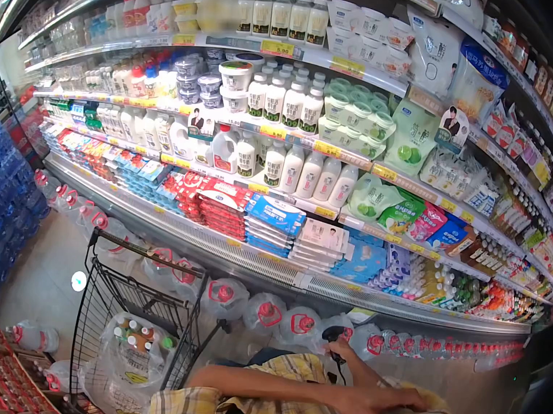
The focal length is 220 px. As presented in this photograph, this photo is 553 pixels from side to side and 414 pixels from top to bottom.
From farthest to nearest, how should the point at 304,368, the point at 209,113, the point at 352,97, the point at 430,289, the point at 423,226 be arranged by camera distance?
the point at 430,289 → the point at 423,226 → the point at 209,113 → the point at 352,97 → the point at 304,368

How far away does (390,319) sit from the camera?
1.095 meters

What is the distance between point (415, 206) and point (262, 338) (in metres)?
1.127

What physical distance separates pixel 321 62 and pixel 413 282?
1.226 meters

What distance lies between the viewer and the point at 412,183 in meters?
0.678

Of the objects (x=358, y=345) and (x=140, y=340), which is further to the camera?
(x=358, y=345)

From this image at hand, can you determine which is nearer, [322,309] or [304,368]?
[304,368]

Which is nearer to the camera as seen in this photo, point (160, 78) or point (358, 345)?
point (160, 78)

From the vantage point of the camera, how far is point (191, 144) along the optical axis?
3.016 ft

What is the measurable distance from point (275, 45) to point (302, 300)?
1235mm

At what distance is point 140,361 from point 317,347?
946 mm

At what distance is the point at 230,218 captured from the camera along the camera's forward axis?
1.075 meters

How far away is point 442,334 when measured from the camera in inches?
42.78

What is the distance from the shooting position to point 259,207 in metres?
0.937

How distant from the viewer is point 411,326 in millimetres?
1125

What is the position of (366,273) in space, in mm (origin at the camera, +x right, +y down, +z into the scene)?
(482, 351, 1082)

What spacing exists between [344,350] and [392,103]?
80.0 centimetres

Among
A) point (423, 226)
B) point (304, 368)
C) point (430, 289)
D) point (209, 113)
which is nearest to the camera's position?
point (304, 368)

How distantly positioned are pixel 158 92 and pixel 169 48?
1.038ft

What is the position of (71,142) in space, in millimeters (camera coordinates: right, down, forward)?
(-1448, -462, 1024)

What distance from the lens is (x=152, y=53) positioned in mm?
758

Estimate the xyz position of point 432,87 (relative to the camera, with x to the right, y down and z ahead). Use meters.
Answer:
(0.445, -0.322, 0.434)

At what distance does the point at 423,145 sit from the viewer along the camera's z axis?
0.594 meters
